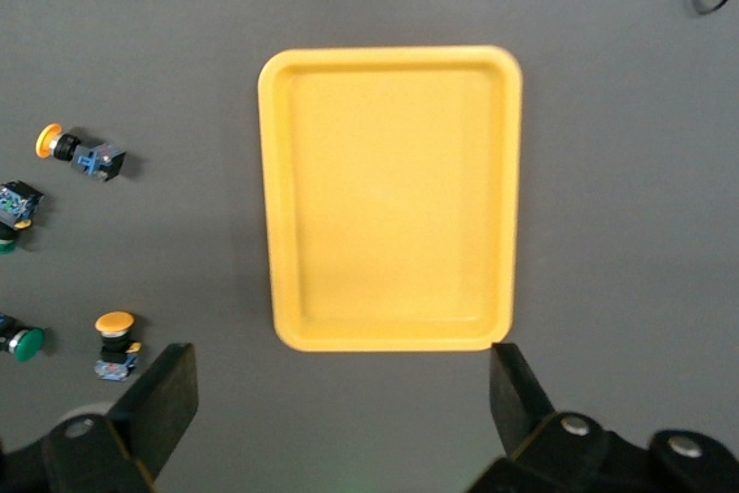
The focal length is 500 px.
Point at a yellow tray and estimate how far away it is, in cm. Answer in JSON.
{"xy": [390, 199], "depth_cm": 56.0}
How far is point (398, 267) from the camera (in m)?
0.577
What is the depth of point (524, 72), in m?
0.526
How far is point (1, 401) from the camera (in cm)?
64.1
